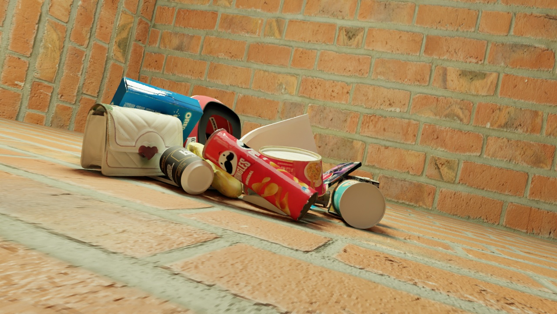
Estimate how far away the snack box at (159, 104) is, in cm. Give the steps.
Edges: (119, 82), (197, 123)
Physical size parallel to the image plane ≈ 21.7 cm
Size in the image = sqrt((197 - 119)^2 + (123 - 82)^2) = 88 px
Focal length ≈ 400 px
Distance from the camera = focal length * physical size / size in the image = 400 * 21.7 / 88 = 98.6 cm
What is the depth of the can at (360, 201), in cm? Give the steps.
Edges: (329, 208), (385, 207)
Physical size parallel to the image plane ≈ 13.1 cm
Size in the image = sqrt((385 - 329)^2 + (208 - 207)^2) = 56 px
Distance from the camera = focal length * physical size / size in the image = 400 * 13.1 / 56 = 93.6 cm
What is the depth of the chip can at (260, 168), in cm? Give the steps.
Edges: (207, 139), (309, 209)
Physical size parallel to the image plane ≈ 23.8 cm
Size in the image = sqrt((309 - 207)^2 + (209 - 139)^2) = 124 px
Distance from the camera = focal length * physical size / size in the image = 400 * 23.8 / 124 = 76.8 cm
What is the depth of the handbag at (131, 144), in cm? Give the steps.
Edges: (82, 141), (183, 141)
Physical size parallel to the image plane ≈ 21.6 cm
Size in the image = 183 - 82 = 101 px
Distance from the camera = focal length * physical size / size in the image = 400 * 21.6 / 101 = 85.5 cm
